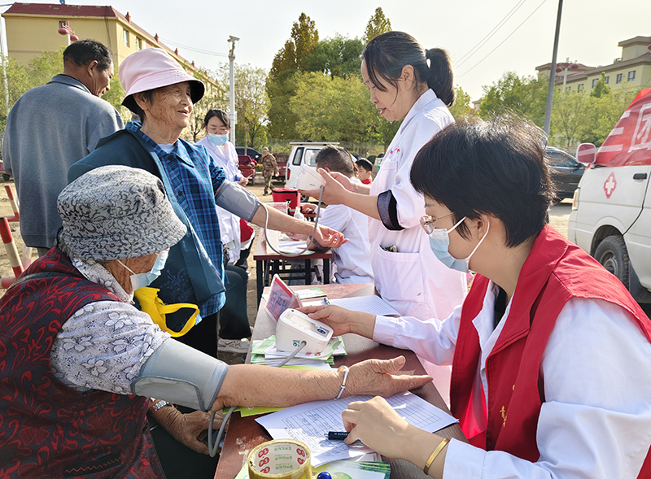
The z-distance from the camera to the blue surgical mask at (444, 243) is 1042 millimetres.
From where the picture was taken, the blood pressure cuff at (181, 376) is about 910 millimetres away.
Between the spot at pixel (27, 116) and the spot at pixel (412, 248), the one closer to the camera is the spot at pixel (412, 248).
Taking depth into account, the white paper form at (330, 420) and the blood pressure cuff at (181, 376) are 271 millimetres apart.
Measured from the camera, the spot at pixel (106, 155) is 1326 millimetres away.
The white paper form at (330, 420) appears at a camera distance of 967 millimetres.
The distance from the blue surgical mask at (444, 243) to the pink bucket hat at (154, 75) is 863 millimetres.
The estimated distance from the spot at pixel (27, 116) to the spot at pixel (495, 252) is 1669 millimetres.
